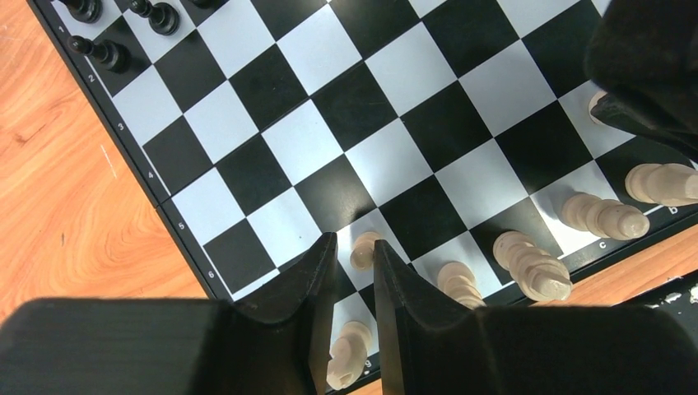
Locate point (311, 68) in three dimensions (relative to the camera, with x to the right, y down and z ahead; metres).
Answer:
(-0.021, -0.065, 0.174)

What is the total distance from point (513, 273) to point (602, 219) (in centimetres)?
3.8

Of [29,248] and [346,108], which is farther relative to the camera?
[29,248]

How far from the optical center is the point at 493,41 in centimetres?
15.9

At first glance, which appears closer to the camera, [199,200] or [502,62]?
[502,62]

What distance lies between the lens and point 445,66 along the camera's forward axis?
16.3 centimetres

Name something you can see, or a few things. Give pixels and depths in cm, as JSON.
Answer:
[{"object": "cream pawn", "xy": [365, 252], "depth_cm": 17.1}]

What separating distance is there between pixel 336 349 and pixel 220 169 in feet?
0.35

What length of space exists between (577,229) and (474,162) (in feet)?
0.17

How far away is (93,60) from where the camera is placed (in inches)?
7.59

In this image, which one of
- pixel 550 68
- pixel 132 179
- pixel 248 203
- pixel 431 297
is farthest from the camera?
pixel 132 179

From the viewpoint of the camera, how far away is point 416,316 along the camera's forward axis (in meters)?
0.07

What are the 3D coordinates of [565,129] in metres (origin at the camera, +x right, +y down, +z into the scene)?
(0.094, -0.032, 0.157)

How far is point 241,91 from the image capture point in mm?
181

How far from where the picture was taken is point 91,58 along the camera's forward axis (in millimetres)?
193

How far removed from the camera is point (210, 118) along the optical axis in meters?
0.19

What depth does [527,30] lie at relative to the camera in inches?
6.14

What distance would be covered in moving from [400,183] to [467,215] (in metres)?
0.04
